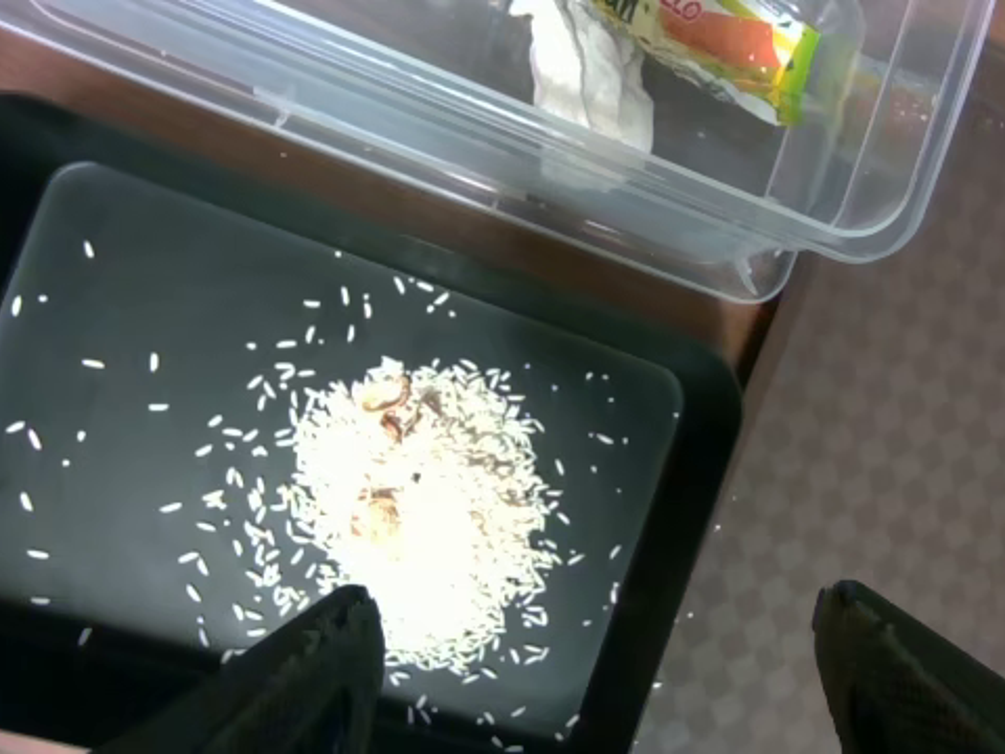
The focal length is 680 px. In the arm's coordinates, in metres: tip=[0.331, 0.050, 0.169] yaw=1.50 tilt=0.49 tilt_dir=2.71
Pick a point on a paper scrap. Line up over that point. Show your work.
Paper scrap: at (587, 78)
Spot straight below the gripper: (507, 466)
Offset right in the image: about 0.023 m
Offset up in the image: about 0.139 m
Image right, in the arm's axes = (cos(yaw), sin(yaw)) = (cos(1.50), sin(1.50)) = (0.071, 0.997)
Image up, in the arm's axes = (-sin(yaw), cos(yaw)) = (-0.997, 0.071)
Move = offset right * image right + offset up * image up = 0.023 * (0.071, 0.997) + 0.139 * (-0.997, 0.071) = (-0.137, 0.033) m
Goal = tip + move = (0.331, 0.050) + (-0.137, 0.033) = (0.194, 0.083) m
Distance to move = sqrt((-0.137)^2 + 0.033^2) = 0.141 m
Lined up before moving (within 0.02 m)? 0.141 >= 0.02, so no
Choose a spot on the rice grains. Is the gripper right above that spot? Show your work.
Rice grains: at (421, 503)
Spot straight below the gripper: (507, 466)
Offset right in the image: about -0.032 m
Offset up in the image: about -0.013 m
Image right, in the arm's axes = (cos(yaw), sin(yaw)) = (cos(1.50), sin(1.50)) = (0.071, 0.997)
Image up, in the arm's axes = (-sin(yaw), cos(yaw)) = (-0.997, 0.071)
Move = offset right * image right + offset up * image up = -0.032 * (0.071, 0.997) + (-0.013) * (-0.997, 0.071) = (0.011, -0.033) m
Goal = tip + move = (0.331, 0.050) + (0.011, -0.033) = (0.342, 0.017) m
Distance to move = sqrt(0.011^2 + (-0.033)^2) = 0.035 m
Lined up (within 0.02 m)? 0.035 >= 0.02, so no
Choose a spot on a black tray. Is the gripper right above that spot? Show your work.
Black tray: at (5, 200)
Spot straight below the gripper: (507, 466)
Offset right in the image: about -0.172 m
Offset up in the image: about 0.093 m
Image right, in the arm's axes = (cos(yaw), sin(yaw)) = (cos(1.50), sin(1.50)) = (0.071, 0.997)
Image up, in the arm's axes = (-sin(yaw), cos(yaw)) = (-0.997, 0.071)
Move = offset right * image right + offset up * image up = -0.172 * (0.071, 0.997) + 0.093 * (-0.997, 0.071) = (-0.105, -0.165) m
Goal = tip + move = (0.331, 0.050) + (-0.105, -0.165) = (0.226, -0.115) m
Distance to move = sqrt((-0.105)^2 + (-0.165)^2) = 0.196 m
Lined up (within 0.02 m)? 0.196 >= 0.02, so no
